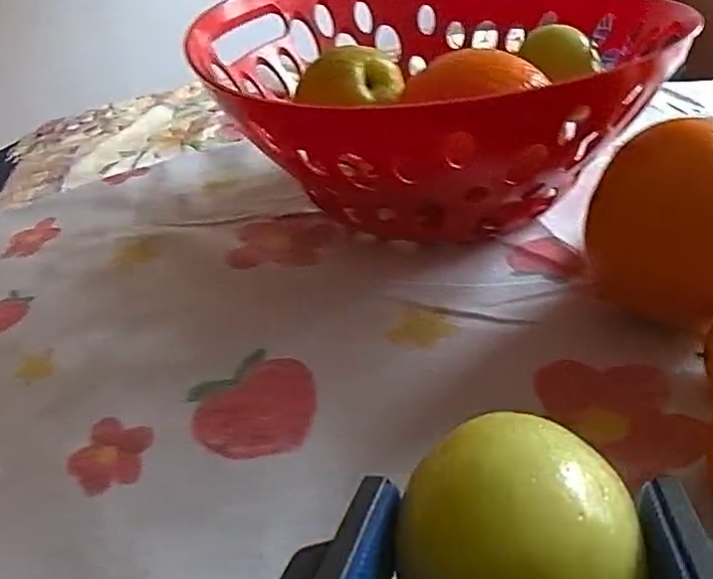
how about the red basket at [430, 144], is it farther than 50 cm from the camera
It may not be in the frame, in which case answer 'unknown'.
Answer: no
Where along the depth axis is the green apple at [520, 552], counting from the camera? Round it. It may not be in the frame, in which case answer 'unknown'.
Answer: Along the camera's viewing axis, the green apple at [520, 552] is 9 cm out.
